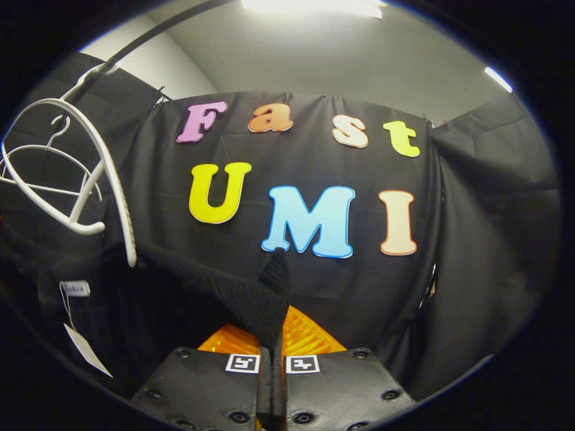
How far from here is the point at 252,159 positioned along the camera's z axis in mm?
800

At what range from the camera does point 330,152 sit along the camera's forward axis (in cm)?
78.2

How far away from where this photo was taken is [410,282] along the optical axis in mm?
613

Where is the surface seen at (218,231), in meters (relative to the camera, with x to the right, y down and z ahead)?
(-0.281, 0.076, 0.740)

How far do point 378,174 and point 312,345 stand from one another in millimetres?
803

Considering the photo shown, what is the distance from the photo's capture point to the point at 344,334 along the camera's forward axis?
585mm

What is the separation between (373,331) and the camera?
576 mm

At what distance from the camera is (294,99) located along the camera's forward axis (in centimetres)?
85.8

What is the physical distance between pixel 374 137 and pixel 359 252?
607 mm

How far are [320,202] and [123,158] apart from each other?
3.591ft

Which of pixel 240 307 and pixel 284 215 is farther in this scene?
pixel 284 215

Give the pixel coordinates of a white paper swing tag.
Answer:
(88, 350)

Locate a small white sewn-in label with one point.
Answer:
(75, 288)

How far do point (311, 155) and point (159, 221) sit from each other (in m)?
0.777

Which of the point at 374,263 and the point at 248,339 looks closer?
the point at 248,339

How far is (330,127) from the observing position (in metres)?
0.820

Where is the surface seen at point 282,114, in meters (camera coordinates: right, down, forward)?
(-0.016, -0.577, 0.837)

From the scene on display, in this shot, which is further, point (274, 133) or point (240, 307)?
point (274, 133)

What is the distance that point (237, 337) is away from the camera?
0.082 metres
